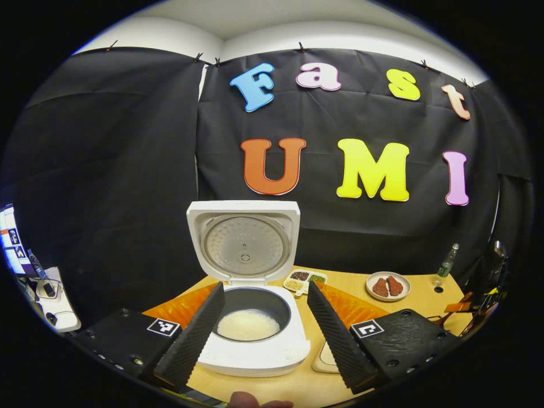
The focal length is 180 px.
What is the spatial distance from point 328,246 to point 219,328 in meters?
0.603

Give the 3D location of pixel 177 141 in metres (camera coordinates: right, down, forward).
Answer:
(-0.467, -0.350, 0.760)

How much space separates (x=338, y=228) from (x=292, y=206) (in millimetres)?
496

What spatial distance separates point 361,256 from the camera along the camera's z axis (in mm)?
735

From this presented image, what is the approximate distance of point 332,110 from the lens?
0.683 m

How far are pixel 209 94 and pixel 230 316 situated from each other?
45.12 inches

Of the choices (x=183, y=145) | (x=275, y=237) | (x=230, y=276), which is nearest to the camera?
(x=275, y=237)

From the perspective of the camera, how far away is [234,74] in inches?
29.91

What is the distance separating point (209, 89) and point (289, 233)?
1007 mm

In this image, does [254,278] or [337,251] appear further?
[337,251]

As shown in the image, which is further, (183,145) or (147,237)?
(183,145)

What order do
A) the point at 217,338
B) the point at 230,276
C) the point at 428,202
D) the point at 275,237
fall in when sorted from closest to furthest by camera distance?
the point at 217,338 < the point at 275,237 < the point at 230,276 < the point at 428,202

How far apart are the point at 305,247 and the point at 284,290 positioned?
409mm

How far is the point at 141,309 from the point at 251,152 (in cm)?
112.2

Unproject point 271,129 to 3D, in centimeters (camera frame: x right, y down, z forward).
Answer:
(-0.5, -39.7, 78.3)

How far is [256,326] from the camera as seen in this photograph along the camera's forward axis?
13.80 inches

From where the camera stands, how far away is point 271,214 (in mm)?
339

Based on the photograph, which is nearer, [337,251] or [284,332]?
[284,332]

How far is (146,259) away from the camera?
0.682 m

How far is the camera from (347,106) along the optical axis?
0.652 m

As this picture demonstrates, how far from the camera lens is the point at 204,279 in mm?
615

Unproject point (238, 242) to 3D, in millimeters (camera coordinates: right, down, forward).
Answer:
(-71, 92, 369)

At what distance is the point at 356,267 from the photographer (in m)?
0.748
